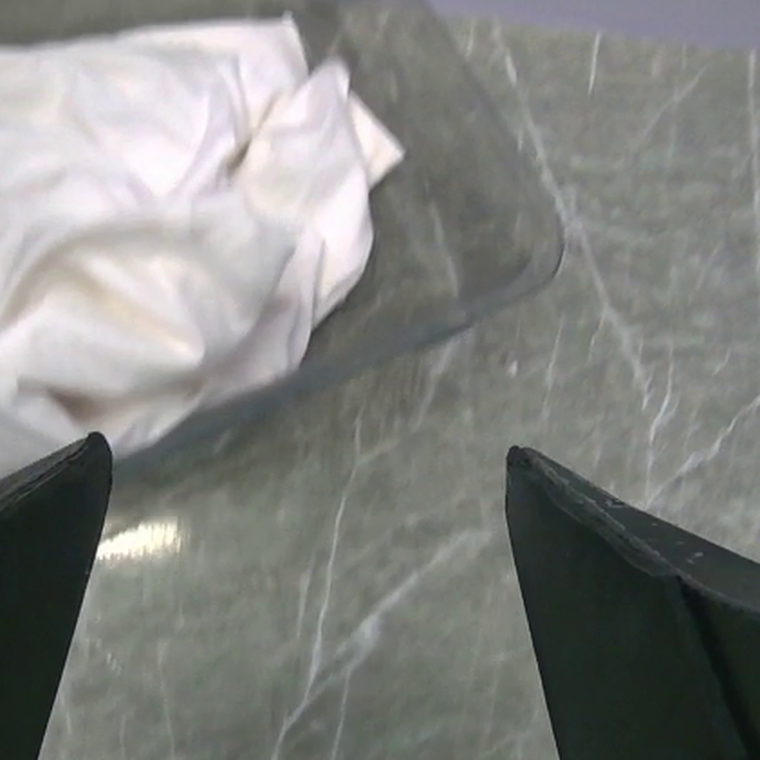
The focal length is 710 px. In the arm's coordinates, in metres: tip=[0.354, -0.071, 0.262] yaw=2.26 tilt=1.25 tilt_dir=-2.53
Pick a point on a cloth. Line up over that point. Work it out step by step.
Cloth: pixel (168, 210)
Going straight down, the gripper lands at: (219, 570)
Gap right in the picture ≈ -0.039 m
Gap up in the picture ≈ 0.123 m
Picture right, in the arm's axes = (cos(yaw), sin(yaw)) = (cos(2.26), sin(2.26)) = (-0.636, 0.772)
Picture up, in the arm's axes = (-sin(yaw), cos(yaw)) = (-0.772, -0.636)
Move = gap right × picture right + gap up × picture up = -0.039 × (-0.636, 0.772) + 0.123 × (-0.772, -0.636) = (-0.070, -0.108) m
Target = tip + move = (0.354, -0.071) + (-0.070, -0.108) = (0.284, -0.179) m
Length of the move = √((-0.070)² + (-0.108)²) = 0.129 m
Lined up before moving (within 0.02 m)? 0.129 ≥ 0.02, so no
